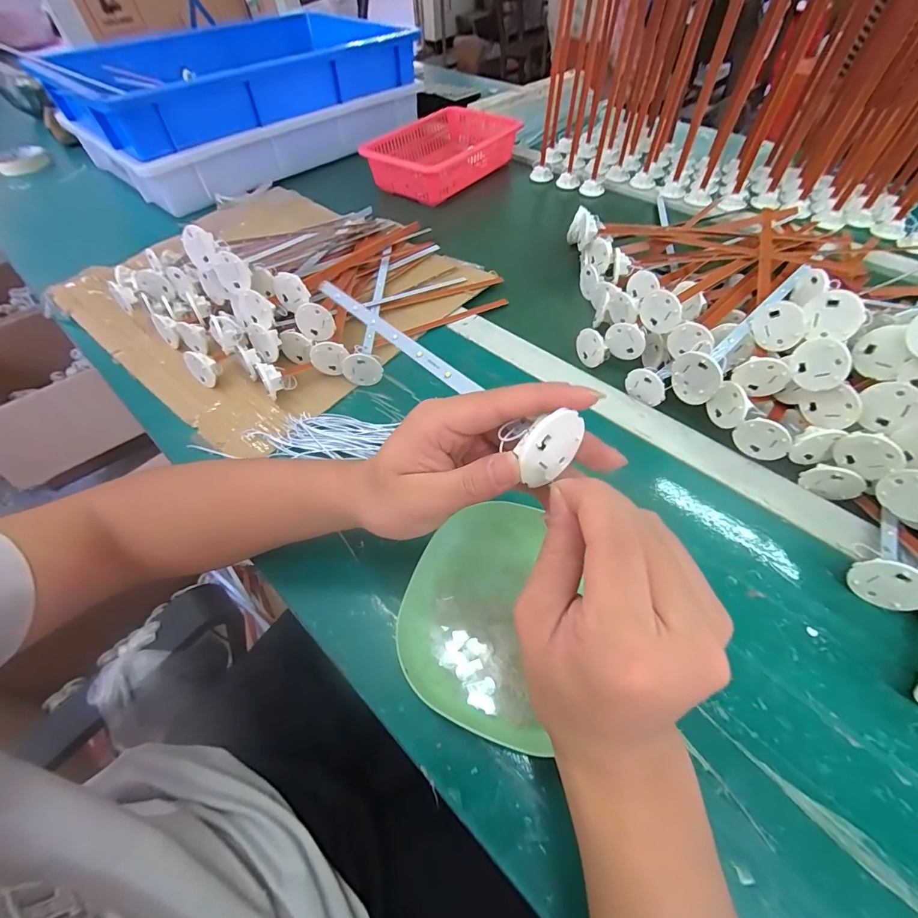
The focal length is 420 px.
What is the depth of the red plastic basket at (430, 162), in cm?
72.8
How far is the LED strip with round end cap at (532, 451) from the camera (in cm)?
27.5
